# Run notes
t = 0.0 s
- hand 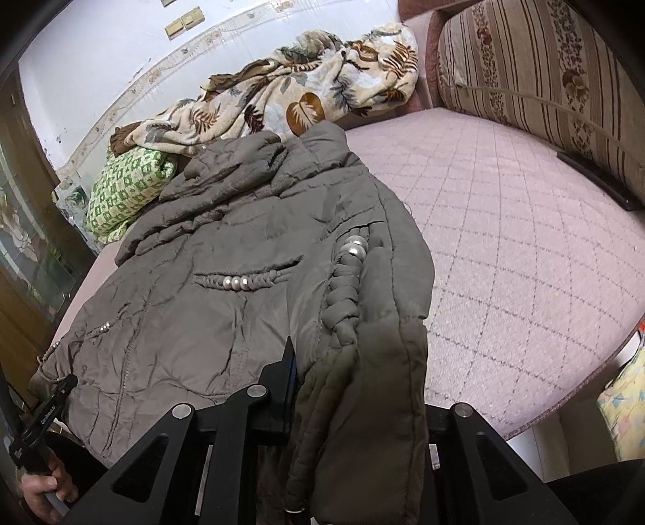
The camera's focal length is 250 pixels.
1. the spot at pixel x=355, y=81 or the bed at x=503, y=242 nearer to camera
bed at x=503, y=242
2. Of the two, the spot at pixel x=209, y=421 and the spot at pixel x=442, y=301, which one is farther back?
spot at pixel x=442, y=301
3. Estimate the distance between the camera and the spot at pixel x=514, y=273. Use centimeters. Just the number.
14.1
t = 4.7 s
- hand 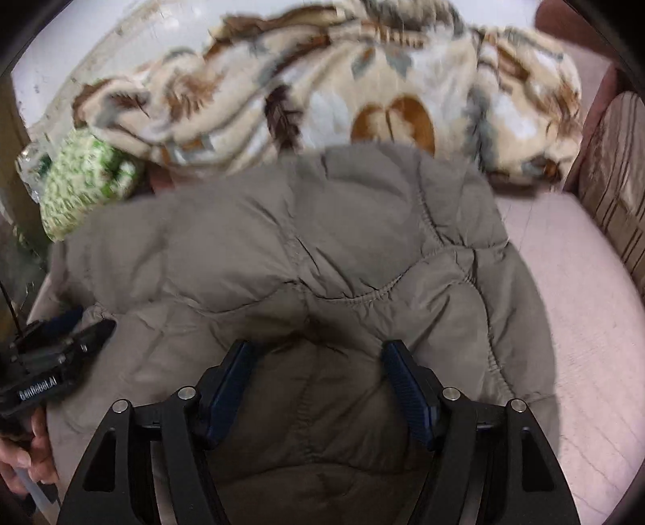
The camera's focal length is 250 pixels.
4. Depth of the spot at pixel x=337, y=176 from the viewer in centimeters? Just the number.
13.8
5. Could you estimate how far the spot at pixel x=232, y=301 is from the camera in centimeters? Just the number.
11.0
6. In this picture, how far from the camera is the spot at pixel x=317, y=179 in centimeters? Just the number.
13.7
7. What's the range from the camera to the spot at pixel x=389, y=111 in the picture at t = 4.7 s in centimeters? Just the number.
25.3
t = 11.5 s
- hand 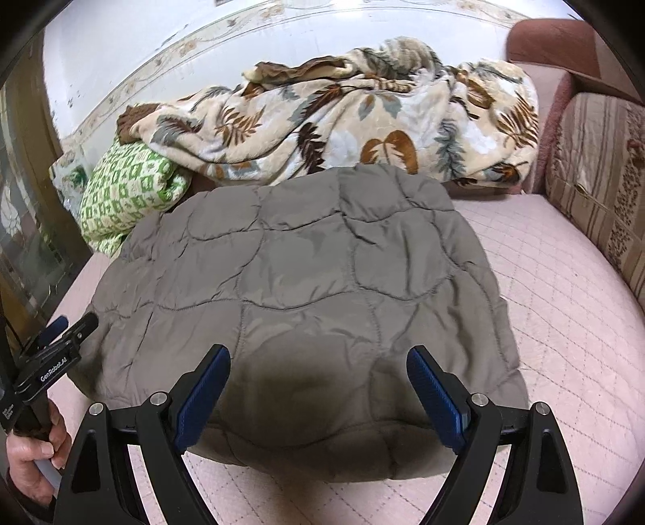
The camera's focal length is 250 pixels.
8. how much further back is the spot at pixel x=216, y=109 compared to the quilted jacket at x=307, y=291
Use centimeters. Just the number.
26.1
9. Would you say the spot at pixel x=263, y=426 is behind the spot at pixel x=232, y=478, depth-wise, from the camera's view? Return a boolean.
false
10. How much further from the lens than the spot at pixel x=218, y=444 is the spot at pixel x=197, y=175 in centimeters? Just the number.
37.7
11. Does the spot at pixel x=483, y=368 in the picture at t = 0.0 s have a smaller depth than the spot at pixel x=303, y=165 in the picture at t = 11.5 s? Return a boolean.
true
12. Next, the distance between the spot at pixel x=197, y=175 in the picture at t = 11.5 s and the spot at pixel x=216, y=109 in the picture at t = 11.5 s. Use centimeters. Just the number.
16.8
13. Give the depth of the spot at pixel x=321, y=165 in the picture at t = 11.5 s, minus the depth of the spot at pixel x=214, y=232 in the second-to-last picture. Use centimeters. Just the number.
31.8
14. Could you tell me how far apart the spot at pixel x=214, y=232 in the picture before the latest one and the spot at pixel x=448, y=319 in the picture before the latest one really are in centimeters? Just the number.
12.4
